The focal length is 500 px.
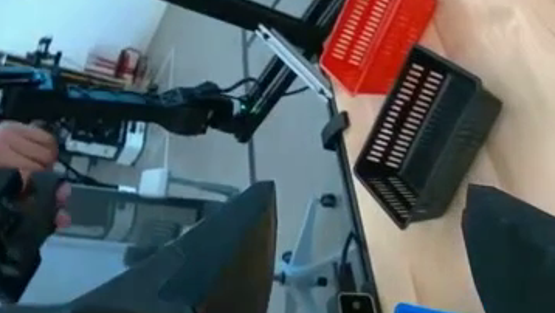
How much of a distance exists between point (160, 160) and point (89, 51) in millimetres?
1543

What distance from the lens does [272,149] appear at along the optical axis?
2.795 m

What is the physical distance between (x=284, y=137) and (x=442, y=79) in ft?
7.142

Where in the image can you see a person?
(8, 163)

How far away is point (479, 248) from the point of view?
94 mm

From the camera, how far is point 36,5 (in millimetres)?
5077

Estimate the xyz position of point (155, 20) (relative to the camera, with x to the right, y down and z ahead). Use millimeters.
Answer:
(-1291, -1467, 5455)

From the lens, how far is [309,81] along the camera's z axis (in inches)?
29.47

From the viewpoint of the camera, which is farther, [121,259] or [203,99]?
[121,259]

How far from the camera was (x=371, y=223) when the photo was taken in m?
0.593

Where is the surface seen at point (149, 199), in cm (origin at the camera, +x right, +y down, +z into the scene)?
(-44.6, 14.7, 185.7)

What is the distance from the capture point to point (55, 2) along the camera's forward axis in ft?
16.725

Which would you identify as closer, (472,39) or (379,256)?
(472,39)

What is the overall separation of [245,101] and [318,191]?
132.3cm

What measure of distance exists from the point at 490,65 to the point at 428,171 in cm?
12.6

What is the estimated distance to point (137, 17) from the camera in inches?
211.90

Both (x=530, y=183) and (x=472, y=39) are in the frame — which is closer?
(x=530, y=183)

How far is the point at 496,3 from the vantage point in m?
0.473
